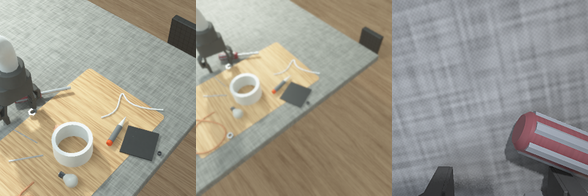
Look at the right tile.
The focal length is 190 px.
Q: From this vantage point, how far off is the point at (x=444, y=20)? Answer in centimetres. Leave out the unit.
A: 11.0
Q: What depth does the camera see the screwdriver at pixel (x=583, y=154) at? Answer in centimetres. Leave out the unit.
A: 10.2
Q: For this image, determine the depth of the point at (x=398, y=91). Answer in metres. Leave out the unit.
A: 0.118
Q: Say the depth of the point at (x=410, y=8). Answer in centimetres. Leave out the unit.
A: 10.8
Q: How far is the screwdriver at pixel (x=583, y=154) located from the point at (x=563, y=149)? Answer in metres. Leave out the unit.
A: 0.011
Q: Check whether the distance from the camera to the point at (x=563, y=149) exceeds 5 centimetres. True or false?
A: true
